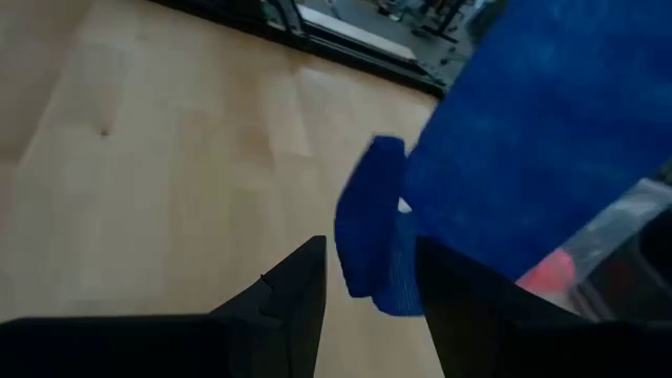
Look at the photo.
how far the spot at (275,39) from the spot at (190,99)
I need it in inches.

8.1 inches

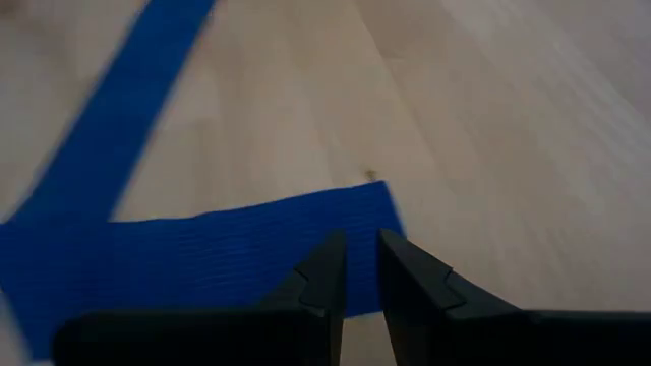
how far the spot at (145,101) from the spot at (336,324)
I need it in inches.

6.6 inches

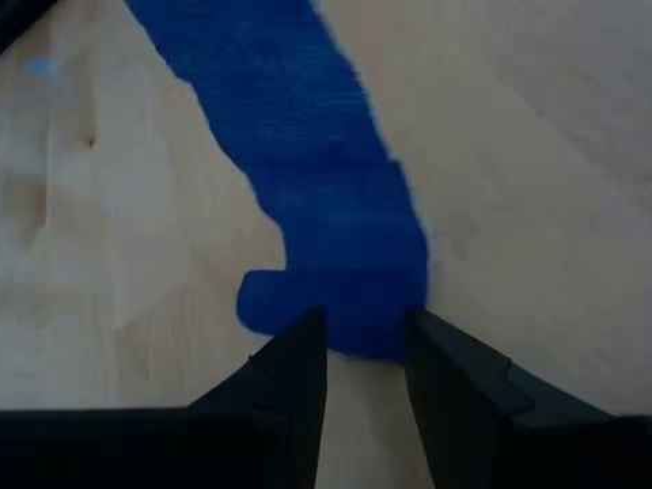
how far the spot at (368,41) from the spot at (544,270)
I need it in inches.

4.8 inches

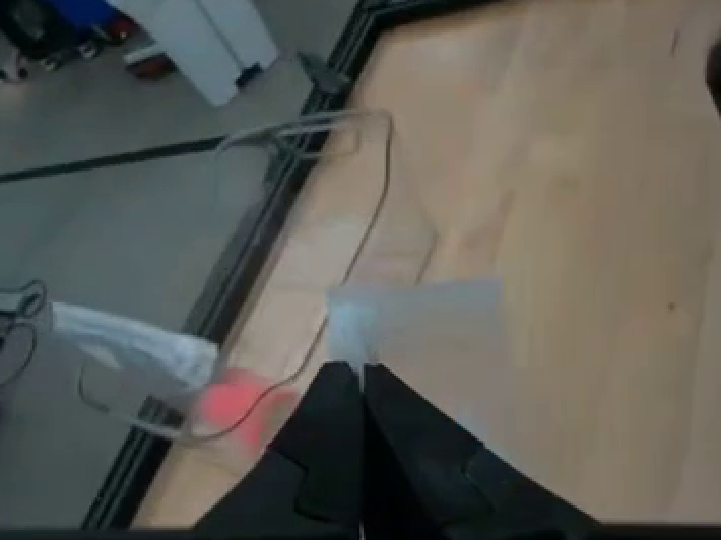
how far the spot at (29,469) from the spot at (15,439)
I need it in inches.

6.6 inches

